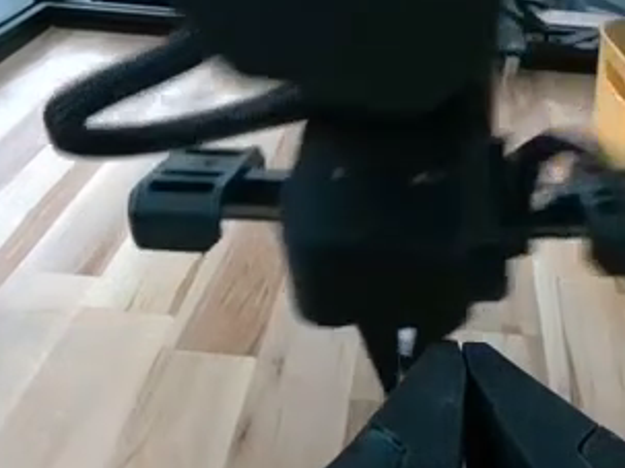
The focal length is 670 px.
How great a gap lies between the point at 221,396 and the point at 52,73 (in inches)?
14.87

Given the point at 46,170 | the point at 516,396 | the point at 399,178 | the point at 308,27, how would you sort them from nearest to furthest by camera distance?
the point at 516,396
the point at 308,27
the point at 399,178
the point at 46,170

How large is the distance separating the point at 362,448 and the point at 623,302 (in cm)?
30.6

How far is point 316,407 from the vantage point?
28.0 cm

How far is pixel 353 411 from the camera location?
27.8 cm

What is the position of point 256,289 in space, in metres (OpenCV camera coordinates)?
(-0.027, 0.028, 0.344)

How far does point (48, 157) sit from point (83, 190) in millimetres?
50

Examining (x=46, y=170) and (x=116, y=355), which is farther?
(x=46, y=170)

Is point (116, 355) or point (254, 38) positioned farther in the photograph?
point (116, 355)

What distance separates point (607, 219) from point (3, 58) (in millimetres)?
534

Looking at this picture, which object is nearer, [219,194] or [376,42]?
[376,42]

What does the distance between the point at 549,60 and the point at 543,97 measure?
6.7 cm

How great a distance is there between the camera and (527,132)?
0.485 metres

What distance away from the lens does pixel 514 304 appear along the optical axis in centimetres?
33.0

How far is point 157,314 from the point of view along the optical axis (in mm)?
329

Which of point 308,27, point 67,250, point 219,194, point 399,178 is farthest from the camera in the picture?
point 67,250

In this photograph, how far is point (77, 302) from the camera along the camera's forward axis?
0.339 metres

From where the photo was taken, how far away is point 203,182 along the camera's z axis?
22.5cm

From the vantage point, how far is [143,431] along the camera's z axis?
27.3cm

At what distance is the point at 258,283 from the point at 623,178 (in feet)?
0.636

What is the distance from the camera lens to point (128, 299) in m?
0.339

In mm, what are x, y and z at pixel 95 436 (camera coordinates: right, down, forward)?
(-84, 79, 272)

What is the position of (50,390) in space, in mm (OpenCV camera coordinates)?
(-107, 65, 292)
